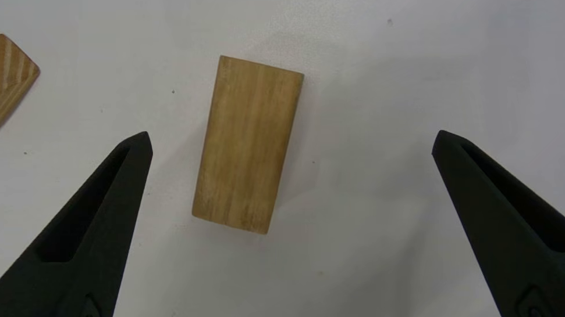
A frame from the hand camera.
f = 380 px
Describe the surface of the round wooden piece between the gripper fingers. It's rectangular, not round; its surface is smooth with visible grain.
Which of the tan block at (247, 145) or the surface at (106, 179) is the shorter distance from the camera? surface at (106, 179)
Quick one: depth of the surface at (450, 275)? Use mm. No need to be exact. Leave out the unit. 163
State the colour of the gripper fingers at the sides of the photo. The gripper fingers are black.
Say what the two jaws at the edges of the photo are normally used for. Gripping and picking up objects.
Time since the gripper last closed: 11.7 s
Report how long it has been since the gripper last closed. 11.7 s
For the log: distance between the surface at (450, 275) and the tan block at (247, 145)? Use mm. No need to be exact. Leave out the unit. 106
